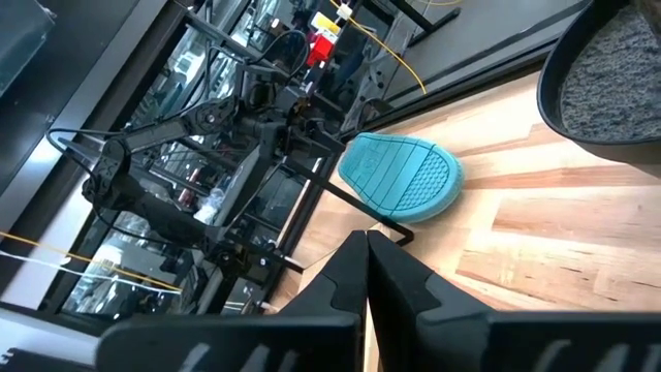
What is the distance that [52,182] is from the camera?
10.443ft

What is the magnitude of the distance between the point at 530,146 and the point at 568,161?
4.5 centimetres

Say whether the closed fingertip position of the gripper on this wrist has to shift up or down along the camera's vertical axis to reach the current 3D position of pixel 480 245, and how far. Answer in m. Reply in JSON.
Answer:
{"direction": "down", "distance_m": 0.035}

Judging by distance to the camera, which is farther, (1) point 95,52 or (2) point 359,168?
(1) point 95,52

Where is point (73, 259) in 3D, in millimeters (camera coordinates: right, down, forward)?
(-2606, 714, 3267)

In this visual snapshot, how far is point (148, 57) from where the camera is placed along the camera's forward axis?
11.463ft

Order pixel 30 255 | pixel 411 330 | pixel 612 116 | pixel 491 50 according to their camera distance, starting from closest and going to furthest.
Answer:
pixel 411 330, pixel 612 116, pixel 491 50, pixel 30 255

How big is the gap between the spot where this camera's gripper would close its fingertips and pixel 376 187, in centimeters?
32.5

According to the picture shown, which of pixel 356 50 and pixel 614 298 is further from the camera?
pixel 356 50

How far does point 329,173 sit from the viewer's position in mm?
808

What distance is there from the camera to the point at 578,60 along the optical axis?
7.80 inches

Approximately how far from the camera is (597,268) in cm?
21.5

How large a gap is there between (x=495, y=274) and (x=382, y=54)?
3753 millimetres

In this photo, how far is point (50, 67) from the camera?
3.081 m

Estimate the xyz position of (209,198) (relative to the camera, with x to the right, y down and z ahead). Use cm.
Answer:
(-58.4, 5.1, 152.2)

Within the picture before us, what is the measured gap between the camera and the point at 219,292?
3.494 feet

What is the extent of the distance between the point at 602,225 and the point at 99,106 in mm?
4112

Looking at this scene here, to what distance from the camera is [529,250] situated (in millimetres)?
262

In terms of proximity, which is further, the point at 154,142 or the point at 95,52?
the point at 95,52

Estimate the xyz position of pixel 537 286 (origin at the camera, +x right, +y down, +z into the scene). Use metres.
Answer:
(0.147, 0.073, 0.242)

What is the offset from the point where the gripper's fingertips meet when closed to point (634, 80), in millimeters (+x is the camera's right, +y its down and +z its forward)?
(137, -72, 55)

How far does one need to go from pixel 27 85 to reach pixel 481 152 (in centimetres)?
408.8

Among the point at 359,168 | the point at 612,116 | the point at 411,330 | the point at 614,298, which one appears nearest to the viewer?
the point at 411,330

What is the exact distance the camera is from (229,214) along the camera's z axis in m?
1.124

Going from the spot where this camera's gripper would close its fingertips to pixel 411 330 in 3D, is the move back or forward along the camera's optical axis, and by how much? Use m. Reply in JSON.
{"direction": "back", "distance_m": 0.048}

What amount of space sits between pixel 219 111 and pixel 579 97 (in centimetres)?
51.9

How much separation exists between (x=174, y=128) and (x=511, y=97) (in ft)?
1.696
